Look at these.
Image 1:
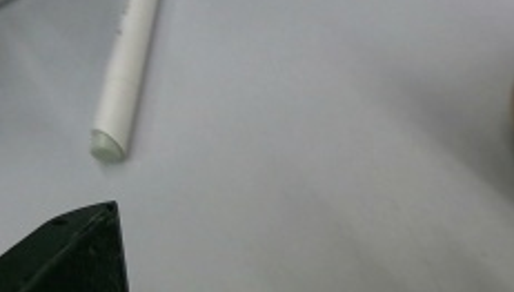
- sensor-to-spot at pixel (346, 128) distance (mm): 162
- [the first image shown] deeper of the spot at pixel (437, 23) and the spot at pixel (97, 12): spot at pixel (97, 12)
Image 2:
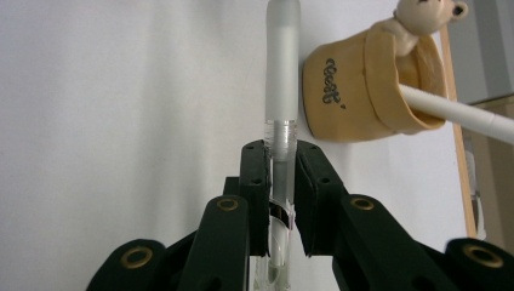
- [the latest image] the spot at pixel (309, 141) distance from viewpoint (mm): 210
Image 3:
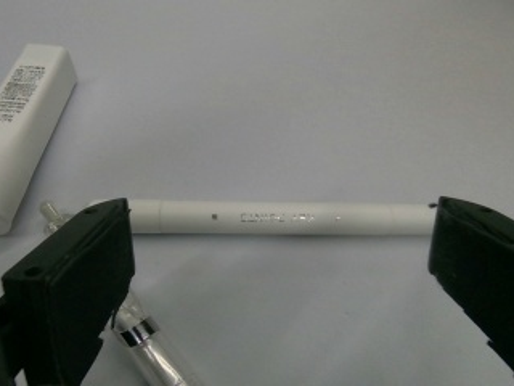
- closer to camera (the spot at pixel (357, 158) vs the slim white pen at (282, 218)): slim white pen at (282, 218)
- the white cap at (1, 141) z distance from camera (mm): 124
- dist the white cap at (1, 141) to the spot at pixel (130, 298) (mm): 75
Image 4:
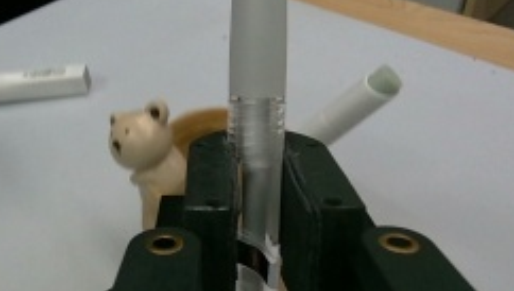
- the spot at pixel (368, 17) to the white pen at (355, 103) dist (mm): 334
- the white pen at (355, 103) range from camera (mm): 170
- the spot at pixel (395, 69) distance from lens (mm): 372
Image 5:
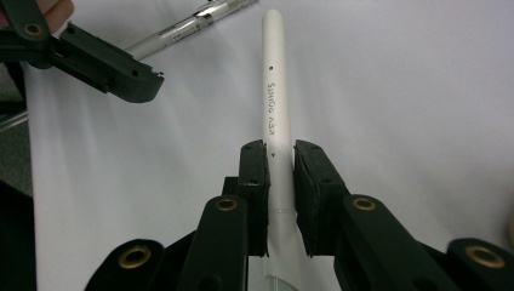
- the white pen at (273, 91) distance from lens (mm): 104
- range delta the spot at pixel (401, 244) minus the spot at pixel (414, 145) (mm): -88
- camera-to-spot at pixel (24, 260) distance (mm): 150
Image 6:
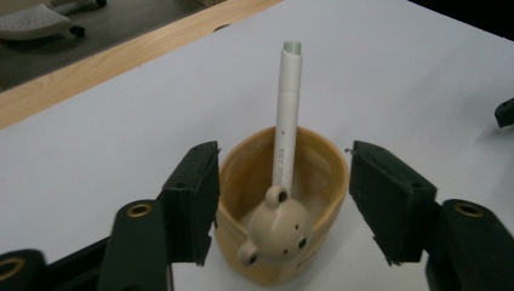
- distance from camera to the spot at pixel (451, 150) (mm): 249
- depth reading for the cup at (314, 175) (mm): 175
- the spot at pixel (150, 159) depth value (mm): 244
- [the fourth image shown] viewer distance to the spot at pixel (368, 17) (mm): 475
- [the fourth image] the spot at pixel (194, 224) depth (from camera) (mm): 75
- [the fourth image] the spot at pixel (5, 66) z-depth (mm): 412
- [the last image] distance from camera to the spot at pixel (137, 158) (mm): 245
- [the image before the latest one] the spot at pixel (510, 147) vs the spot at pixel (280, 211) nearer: spot at pixel (280, 211)
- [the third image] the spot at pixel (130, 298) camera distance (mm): 120
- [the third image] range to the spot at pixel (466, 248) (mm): 76
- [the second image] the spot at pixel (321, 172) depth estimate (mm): 80
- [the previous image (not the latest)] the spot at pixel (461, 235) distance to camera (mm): 119
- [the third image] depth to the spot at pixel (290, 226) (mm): 137
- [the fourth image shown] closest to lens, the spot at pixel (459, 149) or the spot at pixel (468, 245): spot at pixel (468, 245)
